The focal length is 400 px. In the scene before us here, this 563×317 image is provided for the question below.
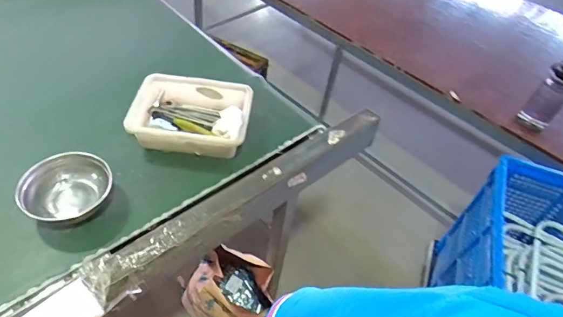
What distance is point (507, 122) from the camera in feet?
4.80

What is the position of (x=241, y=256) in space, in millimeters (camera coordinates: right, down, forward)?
(-124, 298, 1226)

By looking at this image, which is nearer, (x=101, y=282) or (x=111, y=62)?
(x=101, y=282)

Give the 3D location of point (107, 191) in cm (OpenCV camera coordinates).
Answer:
(-32.4, 6.1, 73.2)

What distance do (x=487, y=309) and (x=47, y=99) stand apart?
978 millimetres

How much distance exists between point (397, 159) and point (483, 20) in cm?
84.6

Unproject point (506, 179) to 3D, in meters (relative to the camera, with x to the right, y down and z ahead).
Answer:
(0.747, 0.070, 1.376)

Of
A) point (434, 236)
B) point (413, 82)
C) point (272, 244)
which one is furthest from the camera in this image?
point (434, 236)

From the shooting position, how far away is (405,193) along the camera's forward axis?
6.955ft

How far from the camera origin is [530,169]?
133.4 centimetres

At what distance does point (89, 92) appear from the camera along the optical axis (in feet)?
3.05

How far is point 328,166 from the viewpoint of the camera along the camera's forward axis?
104.6 cm

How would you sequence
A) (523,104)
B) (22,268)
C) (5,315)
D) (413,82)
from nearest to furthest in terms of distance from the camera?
(5,315) < (22,268) < (523,104) < (413,82)

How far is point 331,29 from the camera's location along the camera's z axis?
5.848ft

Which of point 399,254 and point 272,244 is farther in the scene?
point 399,254

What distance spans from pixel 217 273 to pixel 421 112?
2.04 metres

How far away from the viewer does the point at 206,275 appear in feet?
3.99

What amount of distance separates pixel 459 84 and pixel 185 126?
4.075ft

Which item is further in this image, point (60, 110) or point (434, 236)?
point (434, 236)

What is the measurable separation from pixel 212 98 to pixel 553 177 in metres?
1.12

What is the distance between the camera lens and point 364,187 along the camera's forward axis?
204.3 cm

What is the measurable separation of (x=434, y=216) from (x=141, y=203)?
5.341 ft

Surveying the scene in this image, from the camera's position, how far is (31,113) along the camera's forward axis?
87.4 cm
